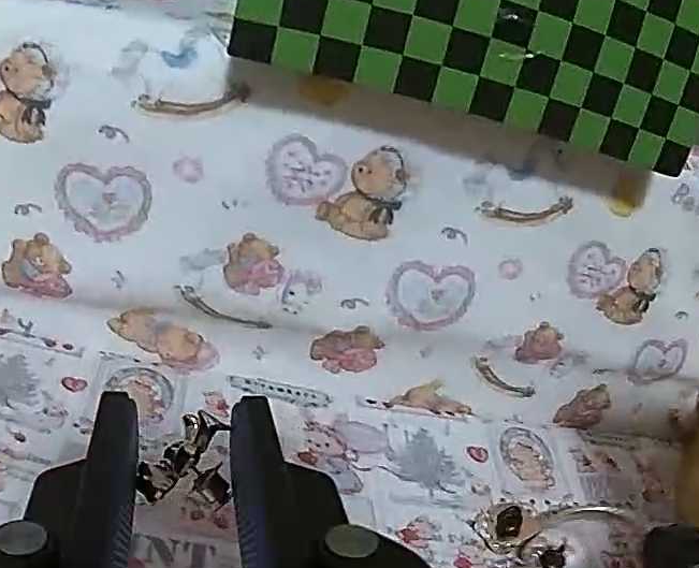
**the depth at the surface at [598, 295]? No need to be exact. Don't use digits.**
Eleven inches.

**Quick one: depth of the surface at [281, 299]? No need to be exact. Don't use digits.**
Ten inches.

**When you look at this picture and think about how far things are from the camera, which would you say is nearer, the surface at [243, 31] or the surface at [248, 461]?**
The surface at [248, 461].

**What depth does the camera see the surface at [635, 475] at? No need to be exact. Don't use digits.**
Twelve inches.

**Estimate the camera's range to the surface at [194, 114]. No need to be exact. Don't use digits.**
Nine inches.

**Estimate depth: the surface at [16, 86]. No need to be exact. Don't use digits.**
Eight inches.

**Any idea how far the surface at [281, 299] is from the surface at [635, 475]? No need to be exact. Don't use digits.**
Eight inches.

